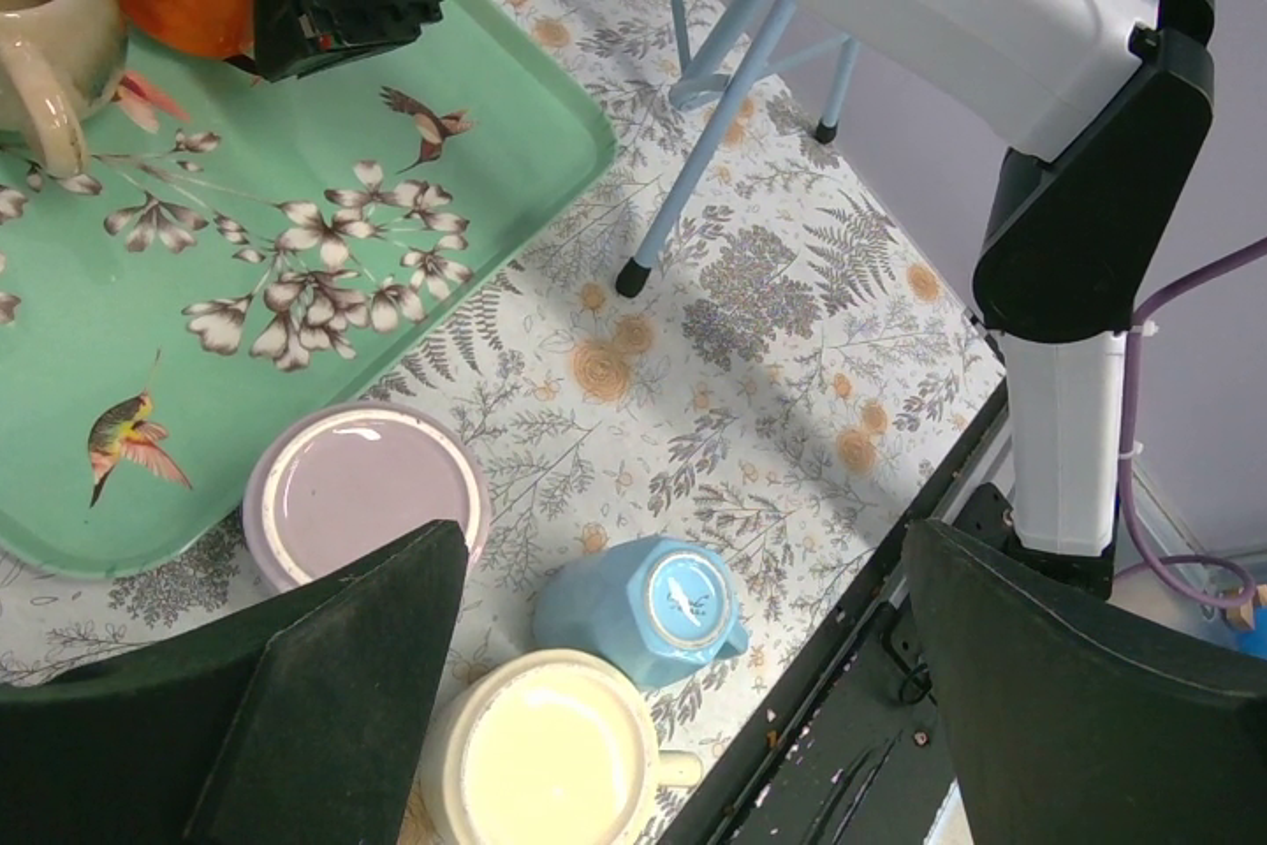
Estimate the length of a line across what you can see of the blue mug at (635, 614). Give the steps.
Actual size ≈ 7.0 cm
Edge pixels: (613, 548), (659, 685)
Apparent size = √((659 - 613)² + (685 - 548)²) = 145 px
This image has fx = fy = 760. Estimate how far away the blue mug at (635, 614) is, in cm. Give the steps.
Depth = focal length · actual size / apparent size = 760 · 7.0 / 145 = 36.7 cm
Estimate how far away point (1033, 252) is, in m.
0.309
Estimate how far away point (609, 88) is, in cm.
60.8
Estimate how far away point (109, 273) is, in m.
0.383
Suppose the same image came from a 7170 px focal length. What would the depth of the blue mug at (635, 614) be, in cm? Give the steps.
Depth = focal length · actual size / apparent size = 7170 · 7.0 / 145 = 346.1 cm
